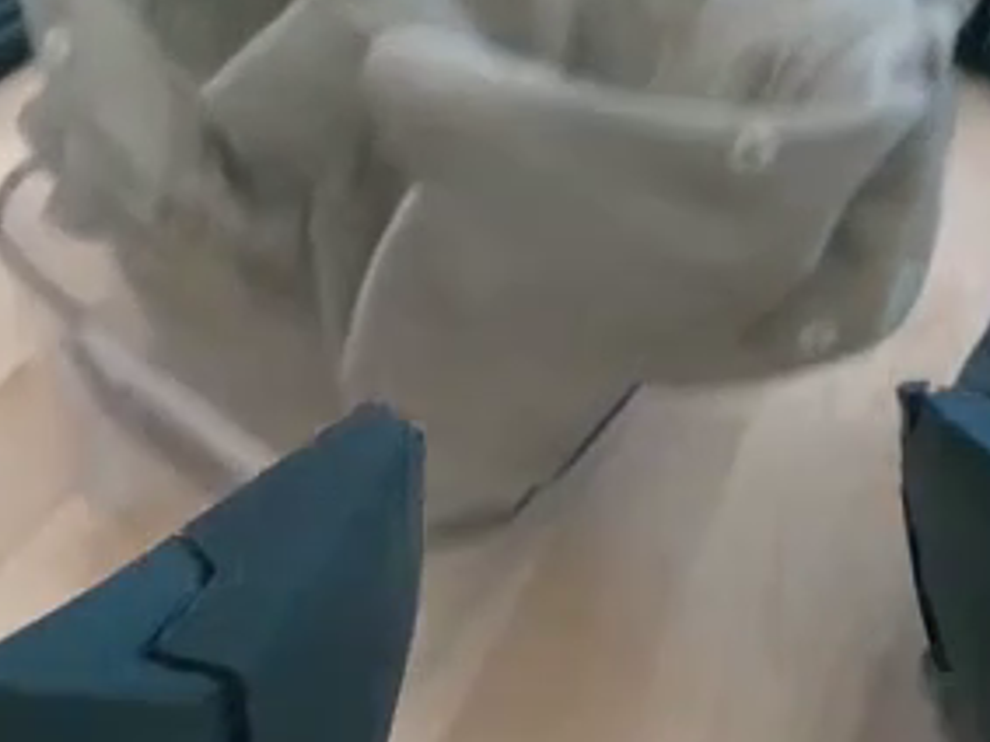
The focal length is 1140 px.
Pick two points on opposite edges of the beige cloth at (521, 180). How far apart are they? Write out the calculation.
Physical span ≈ 22.6 cm
Edge pixels: (26, 9), (905, 313)
Span in pixels = √((905 − 26)² + (313 − 9)²) = 930 px
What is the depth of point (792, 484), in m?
0.44
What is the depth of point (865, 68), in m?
0.23
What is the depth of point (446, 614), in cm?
36.6
